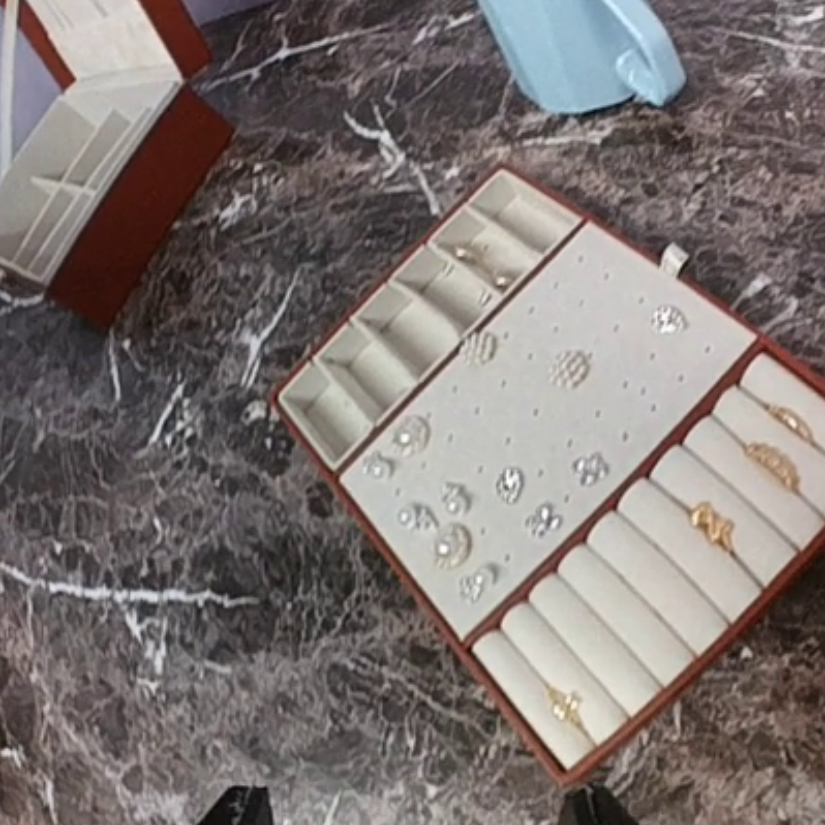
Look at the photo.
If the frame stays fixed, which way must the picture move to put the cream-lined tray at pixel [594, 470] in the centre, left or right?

left

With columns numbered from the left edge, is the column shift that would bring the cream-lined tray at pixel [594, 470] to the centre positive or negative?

negative

